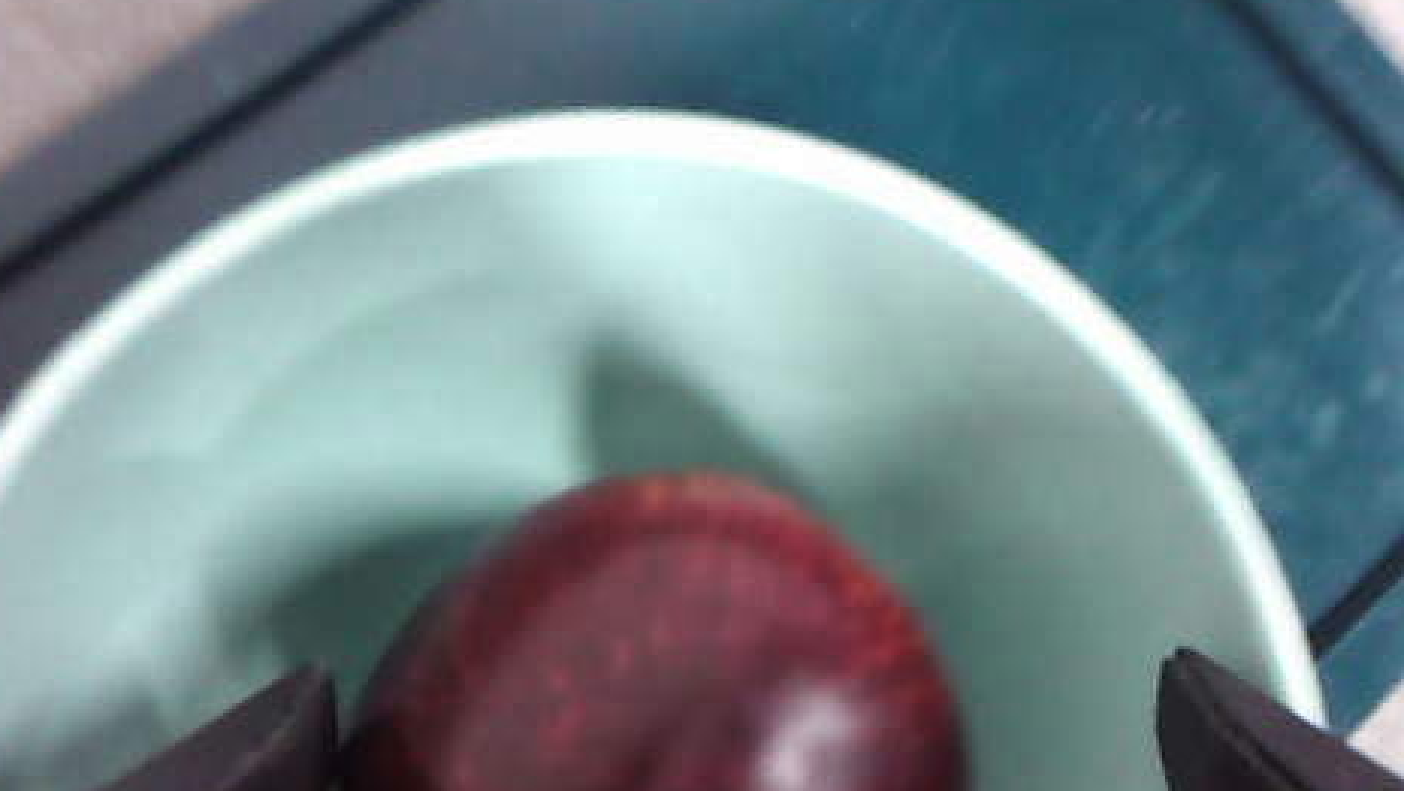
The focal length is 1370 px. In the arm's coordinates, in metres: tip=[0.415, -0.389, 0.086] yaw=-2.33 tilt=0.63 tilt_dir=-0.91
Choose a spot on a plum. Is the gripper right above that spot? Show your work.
Plum: at (650, 777)
Where the gripper would land: (764, 696)
Gap right in the picture ≈ -0.010 m
Gap up in the picture ≈ -0.007 m
Picture right, in the arm's axes = (cos(yaw), sin(yaw)) = (cos(-2.33), sin(-2.33)) = (-0.688, -0.725)
Picture up, in the arm's axes = (-sin(yaw), cos(yaw)) = (0.725, -0.688)
Move = gap right × picture right + gap up × picture up = -0.010 × (-0.688, -0.725) + (-0.007) × (0.725, -0.688) = (0.002, 0.012) m
Target = tip + move = (0.415, -0.389) + (0.002, 0.012) = (0.417, -0.377) m
Length of the move = √(0.002² + 0.012²) = 0.012 m
Lined up (within 0.02 m)? 0.012 < 0.02, so yes
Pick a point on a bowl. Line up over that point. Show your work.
Bowl: at (1034, 427)
Where the gripper would land: (764, 696)
Gap right in the picture ≈ 0.028 m
Gap up in the picture ≈ 0.027 m
Picture right, in the arm's axes = (cos(yaw), sin(yaw)) = (cos(-2.33), sin(-2.33)) = (-0.688, -0.725)
Picture up, in the arm's axes = (-sin(yaw), cos(yaw)) = (0.725, -0.688)
Move = gap right × picture right + gap up × picture up = 0.028 × (-0.688, -0.725) + 0.027 × (0.725, -0.688) = (0.000, -0.039) m
Target = tip + move = (0.415, -0.389) + (0.000, -0.039) = (0.415, -0.428) m
Length of the move = √(0.000² + (-0.039)²) = 0.039 m
Lined up before the move (within 0.02 m)? 0.039 ≥ 0.02, so no
